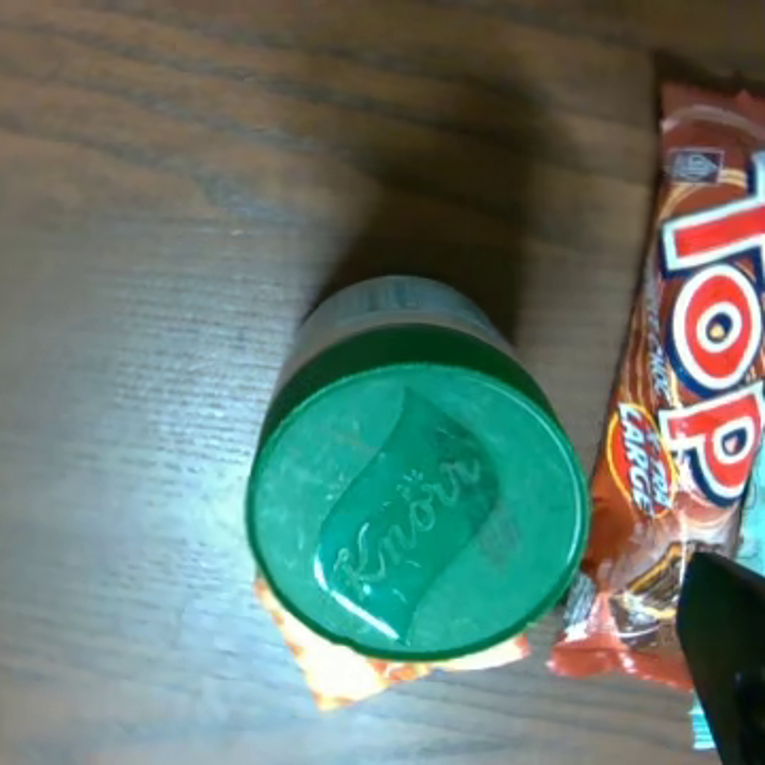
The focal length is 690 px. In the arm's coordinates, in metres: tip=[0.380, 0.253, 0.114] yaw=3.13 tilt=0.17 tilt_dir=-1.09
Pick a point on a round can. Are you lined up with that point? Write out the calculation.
Round can: at (419, 489)
Spot straight below the gripper: (328, 512)
Gap right in the image ≈ 0.017 m
Gap up in the image ≈ 0.005 m
Image right, in the arm's axes = (cos(yaw), sin(yaw)) = (cos(3.13), sin(3.13)) = (-1.000, 0.012)
Image up, in the arm's axes = (-sin(yaw), cos(yaw)) = (-0.012, -1.000)
Move = gap right * image right + gap up * image up = 0.017 * (-1.000, 0.012) + 0.005 * (-0.012, -1.000) = (-0.017, -0.005) m
Target = tip + move = (0.380, 0.253) + (-0.017, -0.005) = (0.363, 0.248) m
Distance to move = sqrt((-0.017)^2 + (-0.005)^2) = 0.018 m
Lined up (within 0.02 m)? 0.018 < 0.02, so yes
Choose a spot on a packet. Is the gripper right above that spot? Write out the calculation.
Packet: at (759, 160)
Spot straight below the gripper: (328, 512)
Gap right in the image ≈ 0.098 m
Gap up in the image ≈ 0.065 m
Image right, in the arm's axes = (cos(yaw), sin(yaw)) = (cos(3.13), sin(3.13)) = (-1.000, 0.012)
Image up, in the arm's axes = (-sin(yaw), cos(yaw)) = (-0.012, -1.000)
Move = gap right * image right + gap up * image up = 0.098 * (-1.000, 0.012) + 0.065 * (-0.012, -1.000) = (-0.099, -0.064) m
Target = tip + move = (0.380, 0.253) + (-0.099, -0.064) = (0.281, 0.189) m
Distance to move = sqrt((-0.099)^2 + (-0.064)^2) = 0.118 m
Lined up (within 0.02 m)? 0.118 >= 0.02, so no
